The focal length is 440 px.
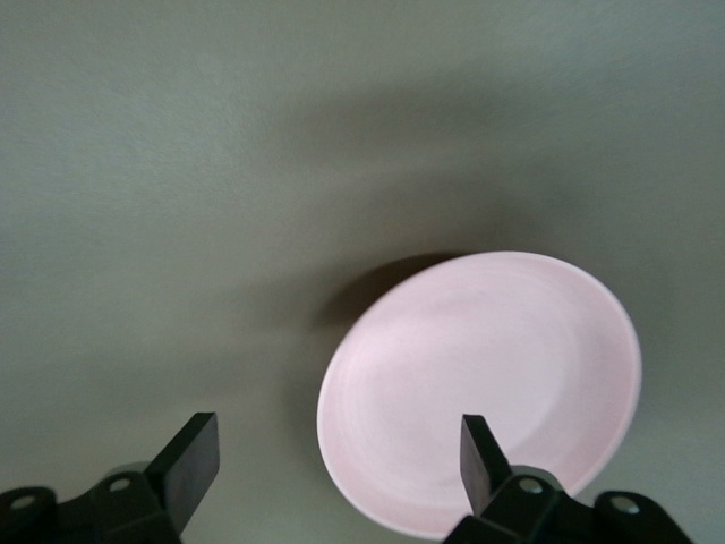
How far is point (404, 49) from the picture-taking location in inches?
8.71

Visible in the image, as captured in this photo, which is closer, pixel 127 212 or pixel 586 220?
pixel 127 212

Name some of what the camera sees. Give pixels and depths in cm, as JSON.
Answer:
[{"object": "pink plate", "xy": [482, 385], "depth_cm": 28.6}]

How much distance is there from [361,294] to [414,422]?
96 millimetres

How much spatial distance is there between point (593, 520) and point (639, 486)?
11.84 inches

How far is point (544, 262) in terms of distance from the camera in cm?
23.7

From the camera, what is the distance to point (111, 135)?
218 millimetres

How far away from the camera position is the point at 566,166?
0.250 meters

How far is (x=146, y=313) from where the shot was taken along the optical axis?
247 mm

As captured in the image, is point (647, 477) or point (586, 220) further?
point (647, 477)

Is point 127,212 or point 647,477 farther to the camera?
point 647,477

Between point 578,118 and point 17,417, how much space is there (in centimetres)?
36.7

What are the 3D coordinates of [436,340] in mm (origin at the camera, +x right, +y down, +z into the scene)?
(44, 39, 272)

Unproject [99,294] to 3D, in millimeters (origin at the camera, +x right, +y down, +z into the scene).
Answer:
(-148, 10, 241)

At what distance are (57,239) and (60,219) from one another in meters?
0.011

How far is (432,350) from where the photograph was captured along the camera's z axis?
0.899 feet

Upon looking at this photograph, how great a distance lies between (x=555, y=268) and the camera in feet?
0.802

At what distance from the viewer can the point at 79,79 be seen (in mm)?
209
